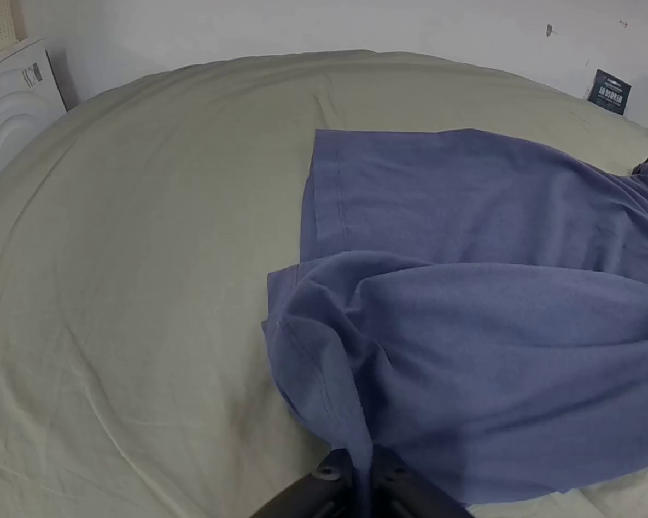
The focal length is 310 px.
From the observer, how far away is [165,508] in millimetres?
100

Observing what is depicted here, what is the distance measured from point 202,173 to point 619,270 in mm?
368

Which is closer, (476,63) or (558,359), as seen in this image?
(558,359)

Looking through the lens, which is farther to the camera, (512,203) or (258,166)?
(258,166)

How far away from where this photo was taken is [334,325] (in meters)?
0.16

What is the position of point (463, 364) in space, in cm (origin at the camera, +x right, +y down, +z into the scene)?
(7.3, 5.4, 14.5)

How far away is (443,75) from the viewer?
0.54 metres

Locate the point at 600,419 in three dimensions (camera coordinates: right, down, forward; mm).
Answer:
(158, 85, 112)

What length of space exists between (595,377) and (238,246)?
9.74 inches

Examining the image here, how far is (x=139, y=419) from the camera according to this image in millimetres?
131

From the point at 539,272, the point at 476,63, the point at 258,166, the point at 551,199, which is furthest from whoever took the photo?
the point at 476,63

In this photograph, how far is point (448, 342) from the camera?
0.15m

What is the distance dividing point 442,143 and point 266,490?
29.8 centimetres

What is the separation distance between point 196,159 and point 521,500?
1.247 feet

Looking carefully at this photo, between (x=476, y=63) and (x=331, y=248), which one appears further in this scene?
(x=476, y=63)

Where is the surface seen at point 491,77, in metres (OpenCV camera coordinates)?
(0.364, -0.441, 0.582)

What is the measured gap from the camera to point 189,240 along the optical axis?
0.714 ft

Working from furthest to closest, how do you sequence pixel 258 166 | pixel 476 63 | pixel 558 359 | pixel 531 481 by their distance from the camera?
pixel 476 63 > pixel 258 166 > pixel 558 359 > pixel 531 481

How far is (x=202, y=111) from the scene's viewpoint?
41.5 cm

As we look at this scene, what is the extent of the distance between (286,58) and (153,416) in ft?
2.52

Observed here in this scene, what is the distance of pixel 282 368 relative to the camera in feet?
0.48

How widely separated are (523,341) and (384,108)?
329 mm

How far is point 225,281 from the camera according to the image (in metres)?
0.19
